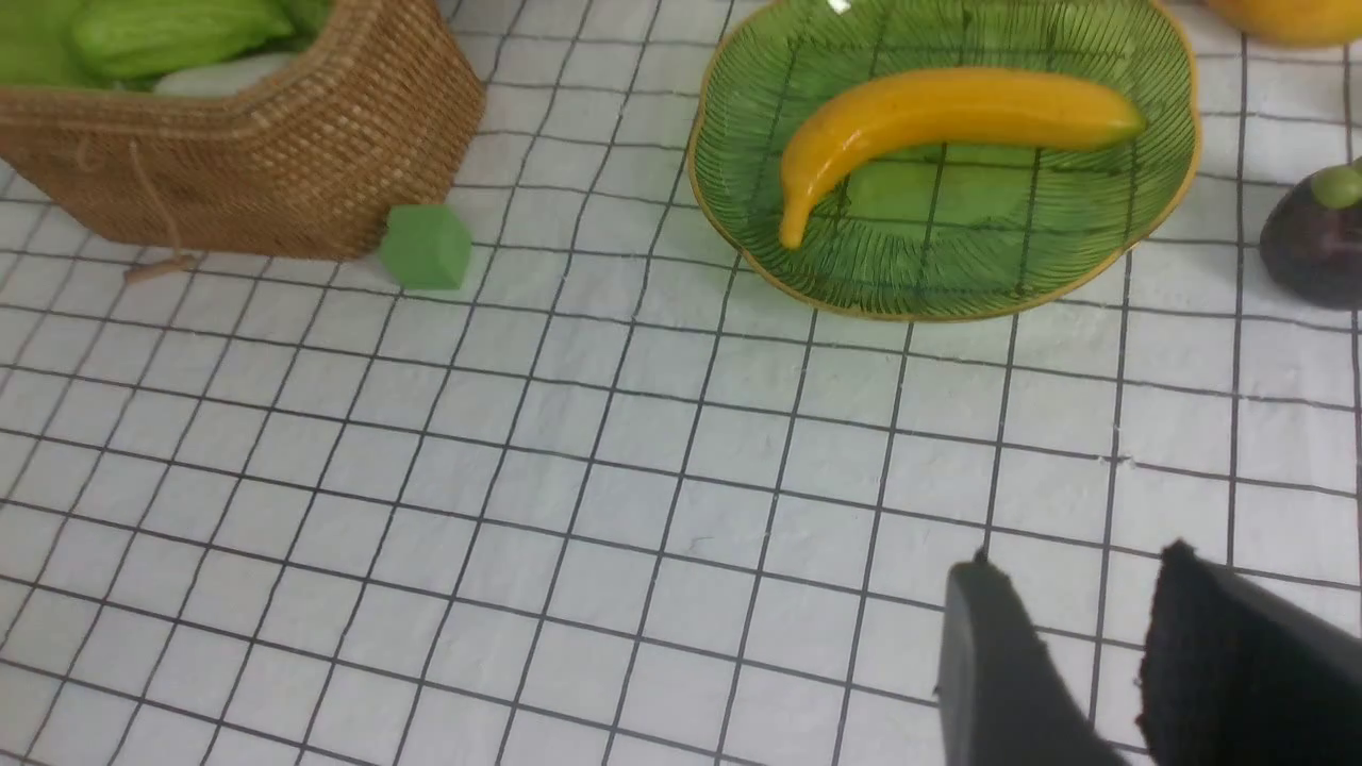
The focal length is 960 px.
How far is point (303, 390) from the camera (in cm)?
54.5
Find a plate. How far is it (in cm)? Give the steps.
Location: (962, 230)
Edges: (687, 160), (1198, 160)
Size in pixels = 1198 − 687 = 511 px
Actual size ≈ 24.5 cm
Distance = focal length × actual size / size in pixels = 960 × 24.5 / 511 = 46.0 cm
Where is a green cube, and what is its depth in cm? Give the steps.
Location: (428, 243)
Edges: (380, 247), (470, 247)
Size in pixels = 470 − 380 = 90 px
Actual size ≈ 5.0 cm
Distance = focal length × actual size / size in pixels = 960 × 5.0 / 90 = 53.3 cm
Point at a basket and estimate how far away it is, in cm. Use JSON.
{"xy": [267, 171], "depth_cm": 49.5}
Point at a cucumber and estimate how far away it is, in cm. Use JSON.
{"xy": [144, 38], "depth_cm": 58.1}
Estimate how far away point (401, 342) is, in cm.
54.7
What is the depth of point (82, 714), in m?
0.48
